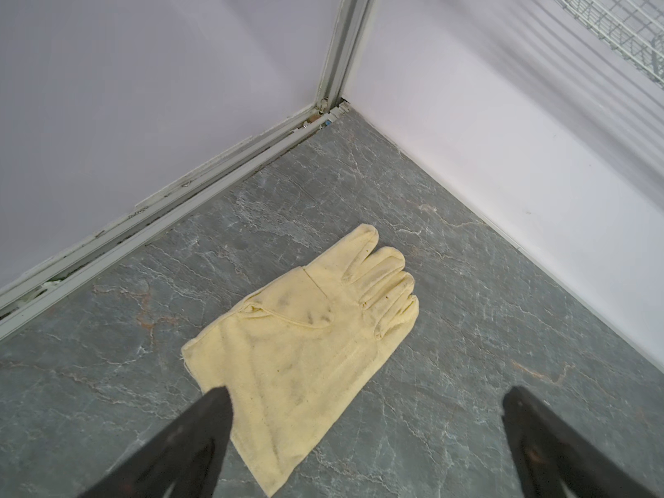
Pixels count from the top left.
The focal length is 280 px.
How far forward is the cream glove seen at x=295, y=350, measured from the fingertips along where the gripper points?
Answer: Approximately 137 millimetres
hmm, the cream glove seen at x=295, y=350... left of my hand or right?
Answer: Left
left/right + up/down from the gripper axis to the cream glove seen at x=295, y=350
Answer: 63 millimetres to the left, 118 millimetres down
